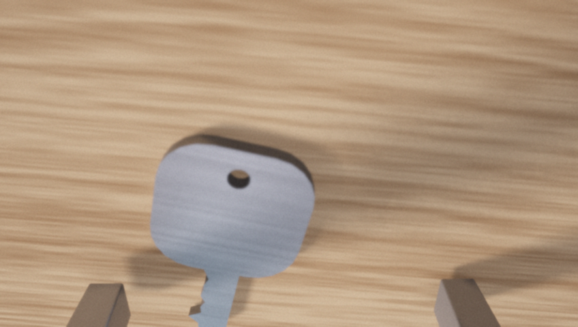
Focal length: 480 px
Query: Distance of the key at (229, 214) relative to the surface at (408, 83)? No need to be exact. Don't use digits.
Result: thirty-eight millimetres
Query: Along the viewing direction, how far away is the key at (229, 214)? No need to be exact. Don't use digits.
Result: eighty-five millimetres
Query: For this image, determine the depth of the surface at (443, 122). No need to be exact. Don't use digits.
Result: seventy-nine millimetres
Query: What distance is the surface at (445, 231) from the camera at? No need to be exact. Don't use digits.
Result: ninety-one millimetres
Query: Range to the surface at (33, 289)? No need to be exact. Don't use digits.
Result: one hundred one millimetres
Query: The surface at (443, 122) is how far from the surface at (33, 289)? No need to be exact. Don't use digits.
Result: eighty-eight millimetres
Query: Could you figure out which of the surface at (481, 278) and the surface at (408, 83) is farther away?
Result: the surface at (481, 278)
